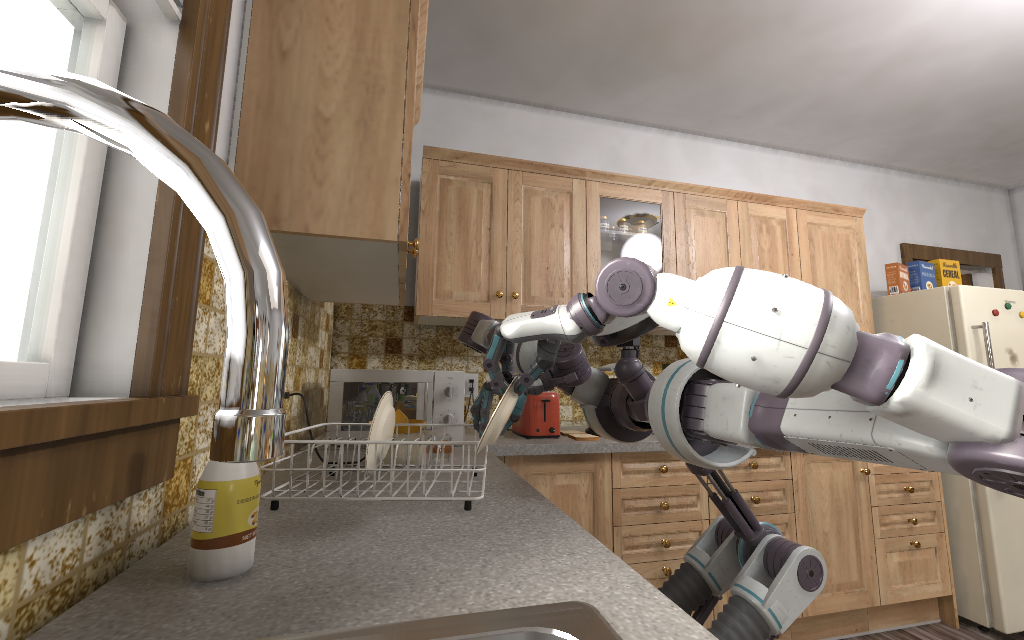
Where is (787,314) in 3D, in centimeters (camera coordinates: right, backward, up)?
(29.6, -46.0, 0.6)

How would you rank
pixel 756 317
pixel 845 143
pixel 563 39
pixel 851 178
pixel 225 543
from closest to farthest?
pixel 756 317 → pixel 225 543 → pixel 563 39 → pixel 845 143 → pixel 851 178

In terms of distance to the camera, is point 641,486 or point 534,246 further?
point 534,246

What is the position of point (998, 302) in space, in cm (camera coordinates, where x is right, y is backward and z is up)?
(250.3, -220.6, 9.0)

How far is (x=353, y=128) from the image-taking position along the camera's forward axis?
2.831 ft

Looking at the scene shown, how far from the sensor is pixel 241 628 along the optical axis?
0.41 m

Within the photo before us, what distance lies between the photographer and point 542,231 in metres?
2.05

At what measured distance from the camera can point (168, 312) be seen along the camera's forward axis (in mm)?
582

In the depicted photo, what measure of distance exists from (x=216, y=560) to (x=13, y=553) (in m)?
0.17

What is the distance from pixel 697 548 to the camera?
3.939 ft

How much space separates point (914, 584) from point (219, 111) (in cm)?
314.9

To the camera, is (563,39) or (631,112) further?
(631,112)

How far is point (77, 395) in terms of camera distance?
53.2cm

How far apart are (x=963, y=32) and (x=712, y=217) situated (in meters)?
1.27

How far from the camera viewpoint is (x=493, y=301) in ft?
6.37

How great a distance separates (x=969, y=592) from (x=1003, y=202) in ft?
10.41

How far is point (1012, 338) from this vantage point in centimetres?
219.6

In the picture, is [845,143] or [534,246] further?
[845,143]

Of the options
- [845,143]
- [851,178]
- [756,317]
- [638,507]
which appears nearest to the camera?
[756,317]

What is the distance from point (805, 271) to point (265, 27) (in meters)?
2.67

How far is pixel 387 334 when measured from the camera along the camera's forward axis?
6.978 ft

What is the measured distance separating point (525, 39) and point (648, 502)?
2.13m

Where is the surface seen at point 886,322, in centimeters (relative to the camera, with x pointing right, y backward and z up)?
(216.1, -247.4, -1.4)
